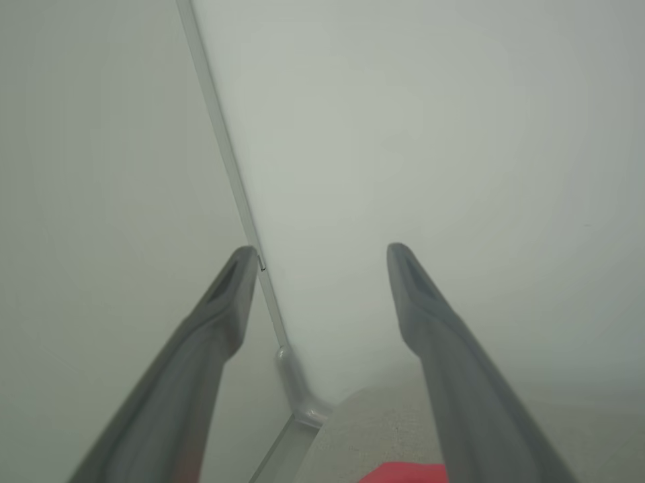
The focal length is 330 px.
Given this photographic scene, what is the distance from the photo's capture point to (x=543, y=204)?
42.5 cm

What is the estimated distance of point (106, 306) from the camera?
0.43 meters

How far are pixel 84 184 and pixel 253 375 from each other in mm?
456

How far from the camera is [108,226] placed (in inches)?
17.29

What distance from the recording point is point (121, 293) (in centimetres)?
45.2

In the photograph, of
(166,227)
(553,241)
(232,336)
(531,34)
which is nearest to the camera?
(232,336)

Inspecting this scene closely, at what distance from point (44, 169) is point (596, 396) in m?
0.82

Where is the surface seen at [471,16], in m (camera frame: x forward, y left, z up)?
(0.390, -0.189, 0.286)

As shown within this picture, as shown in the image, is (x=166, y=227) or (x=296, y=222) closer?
(x=166, y=227)

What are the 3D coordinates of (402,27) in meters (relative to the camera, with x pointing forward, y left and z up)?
(0.431, -0.110, 0.296)

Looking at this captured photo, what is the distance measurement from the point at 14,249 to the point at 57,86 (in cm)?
20.1

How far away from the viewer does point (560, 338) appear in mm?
475

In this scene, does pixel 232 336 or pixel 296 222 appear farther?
pixel 296 222

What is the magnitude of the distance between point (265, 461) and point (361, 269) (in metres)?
0.46

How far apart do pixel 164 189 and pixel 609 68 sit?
60.9 cm

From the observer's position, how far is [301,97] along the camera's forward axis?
535 millimetres

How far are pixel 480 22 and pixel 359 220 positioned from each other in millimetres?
327

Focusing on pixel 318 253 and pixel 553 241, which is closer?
pixel 553 241

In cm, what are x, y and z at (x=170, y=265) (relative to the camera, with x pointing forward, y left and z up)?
(51.5, 23.5, -3.6)

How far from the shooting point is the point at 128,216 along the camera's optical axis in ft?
1.52

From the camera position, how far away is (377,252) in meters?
0.57

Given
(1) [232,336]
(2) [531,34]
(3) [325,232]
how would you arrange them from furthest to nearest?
(3) [325,232] → (2) [531,34] → (1) [232,336]

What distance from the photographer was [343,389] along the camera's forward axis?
2.407 feet
